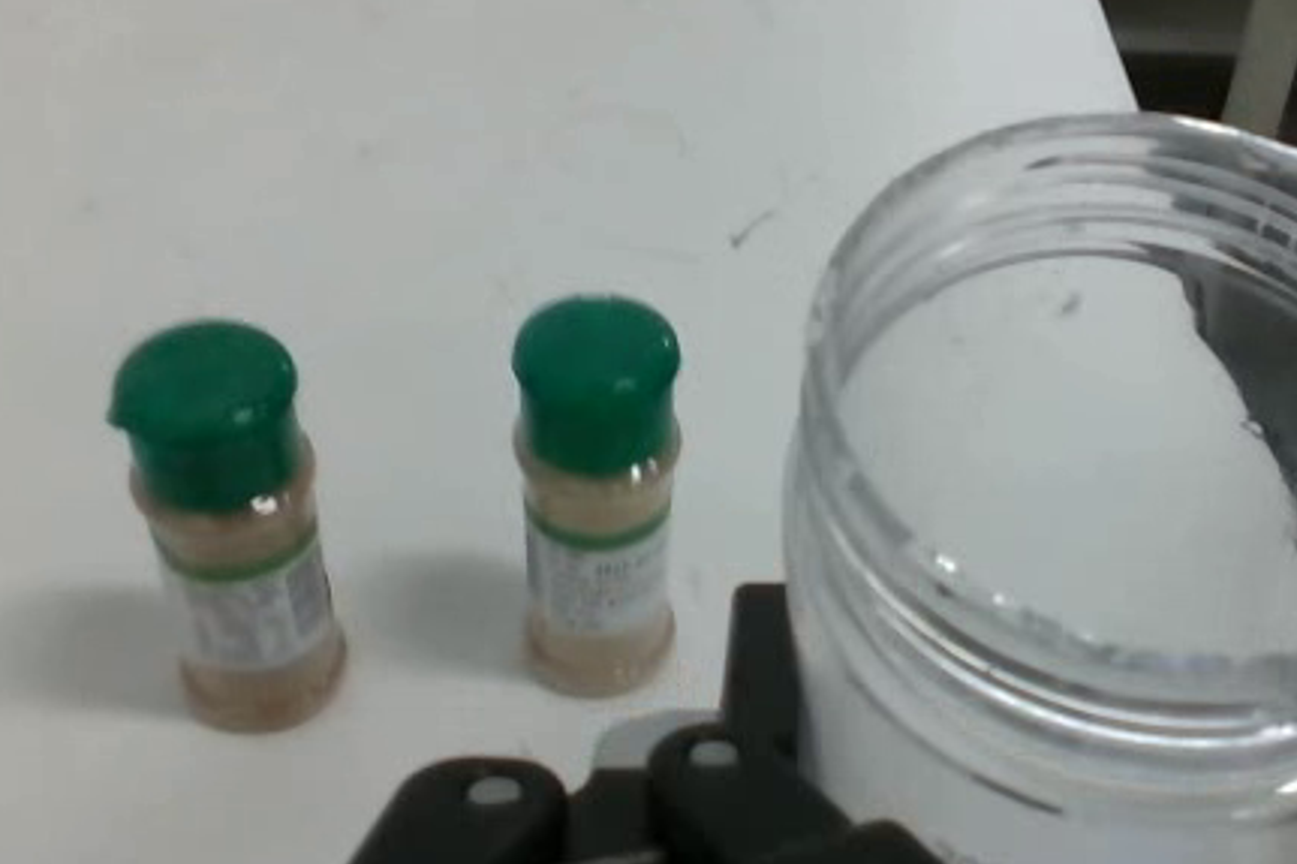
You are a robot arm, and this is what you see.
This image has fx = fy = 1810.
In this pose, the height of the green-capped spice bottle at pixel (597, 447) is 0.101 m.
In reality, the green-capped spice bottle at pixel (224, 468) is 0.033 m wide.
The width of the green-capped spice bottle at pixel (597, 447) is 0.032 m.
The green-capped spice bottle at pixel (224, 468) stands 0.101 m high.
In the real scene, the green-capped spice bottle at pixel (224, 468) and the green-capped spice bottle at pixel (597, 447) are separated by 0.075 m, point to point.
